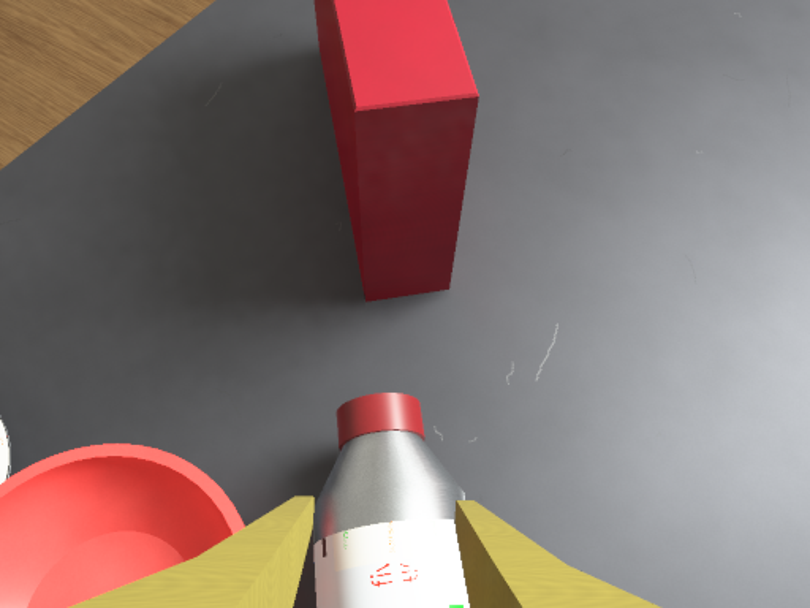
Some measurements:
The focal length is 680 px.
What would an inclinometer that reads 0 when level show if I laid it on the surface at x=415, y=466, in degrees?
38
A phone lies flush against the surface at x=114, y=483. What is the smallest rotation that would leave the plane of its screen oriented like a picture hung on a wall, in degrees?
40
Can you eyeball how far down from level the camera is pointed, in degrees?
60
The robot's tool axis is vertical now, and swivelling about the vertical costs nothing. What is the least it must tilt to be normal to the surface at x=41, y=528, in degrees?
43
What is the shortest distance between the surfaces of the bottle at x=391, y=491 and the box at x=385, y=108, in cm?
5.8
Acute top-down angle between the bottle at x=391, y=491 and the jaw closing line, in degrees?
82
